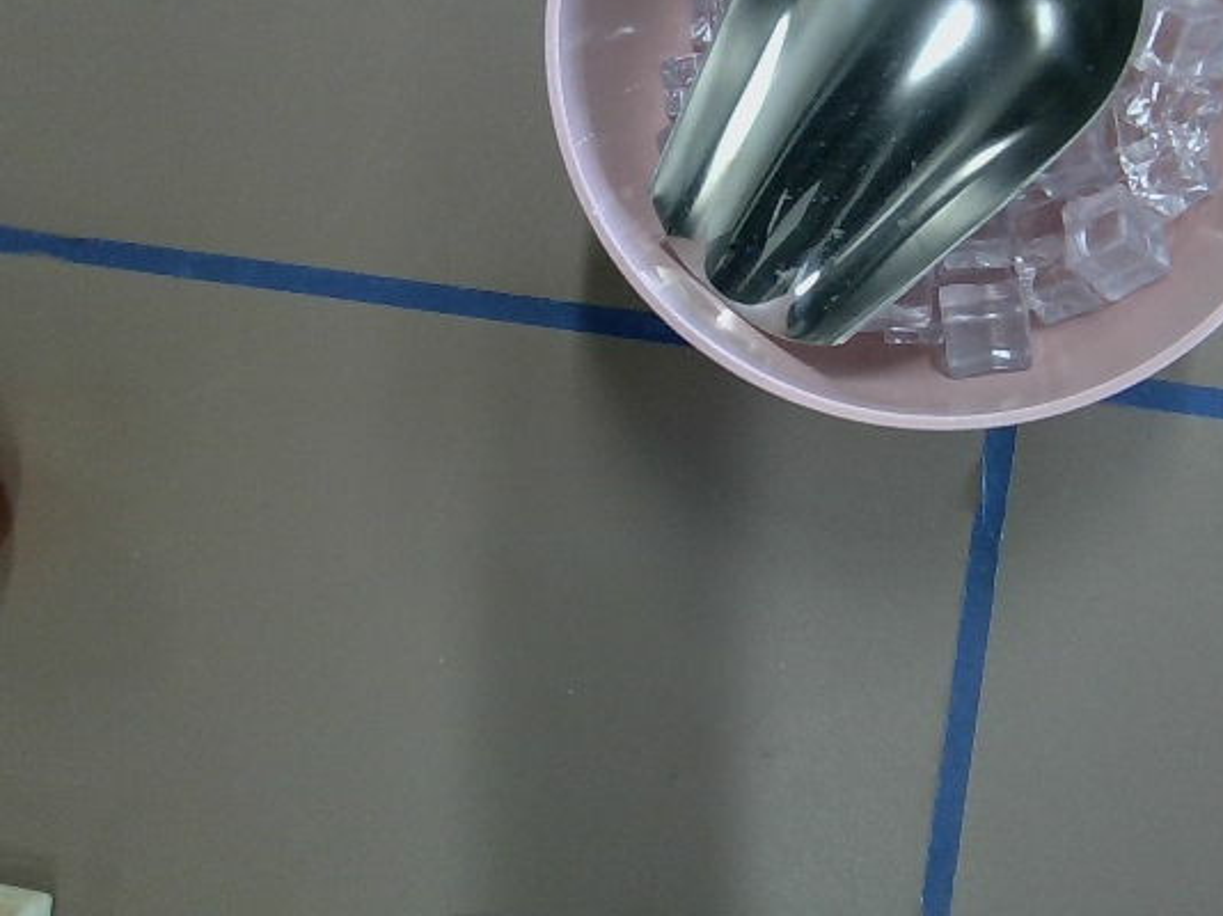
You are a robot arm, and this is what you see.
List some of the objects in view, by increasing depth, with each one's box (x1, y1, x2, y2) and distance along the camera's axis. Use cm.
1. clear ice cube: [1120, 128, 1218, 220]; 30.5 cm
2. clear ice cube: [1063, 185, 1170, 302]; 30.5 cm
3. clear ice cube: [1033, 117, 1120, 199]; 30.8 cm
4. clear ice cube: [937, 277, 1031, 378]; 31.1 cm
5. clear ice cube: [1017, 261, 1106, 325]; 31.3 cm
6. clear ice cube: [1005, 188, 1065, 266]; 31.3 cm
7. clear ice cube: [870, 277, 941, 346]; 31.3 cm
8. clear ice cube: [662, 55, 701, 119]; 33.2 cm

